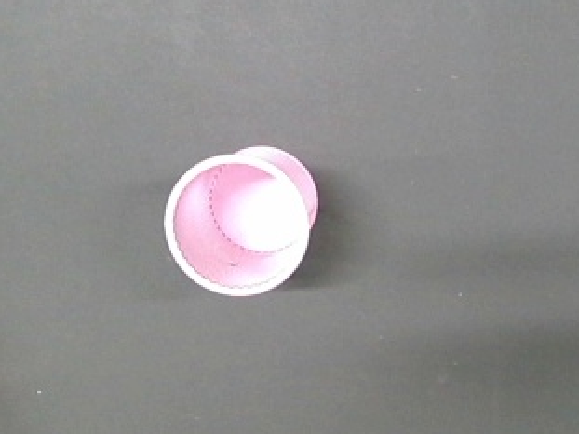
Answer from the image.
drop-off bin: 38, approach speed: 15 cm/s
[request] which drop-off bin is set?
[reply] The drop-off bin is set to 38.
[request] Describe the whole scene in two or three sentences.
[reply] A pink, round, cup-like object with a pale rim sits on a plain dark grey surface, seen from above with its open end facing the camera. There are a few tiny light specks on the surface and some soft shadows. Nothing else is on it.
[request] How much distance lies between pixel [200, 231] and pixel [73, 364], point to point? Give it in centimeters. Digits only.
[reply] 17.3
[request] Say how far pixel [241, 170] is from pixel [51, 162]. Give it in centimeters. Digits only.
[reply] 14.4
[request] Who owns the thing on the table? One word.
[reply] Unknown
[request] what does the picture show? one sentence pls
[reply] A single pink cup-shaped object on a grey surface, viewed from above.
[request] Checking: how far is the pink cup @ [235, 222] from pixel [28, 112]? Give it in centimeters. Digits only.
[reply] 17.2
